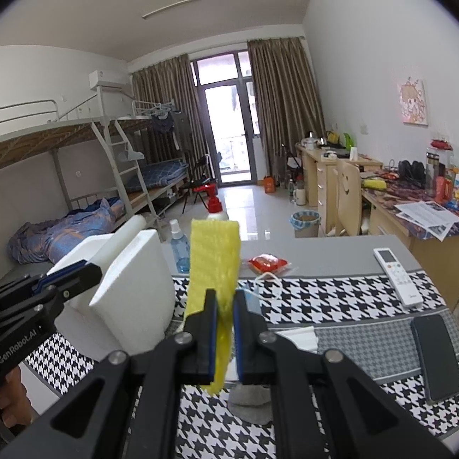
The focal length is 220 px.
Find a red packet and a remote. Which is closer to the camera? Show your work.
Red packet: pixel (268, 263), depth ≈ 44.6 cm
Remote: pixel (397, 272), depth ≈ 33.8 cm
Depths: 33.8 < 44.6
Closer: remote
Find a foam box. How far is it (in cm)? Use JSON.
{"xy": [139, 282], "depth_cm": 28.4}
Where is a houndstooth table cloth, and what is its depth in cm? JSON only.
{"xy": [330, 293], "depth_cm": 36.7}
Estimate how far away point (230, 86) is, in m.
3.21
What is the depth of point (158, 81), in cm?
313.1
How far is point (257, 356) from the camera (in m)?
0.07
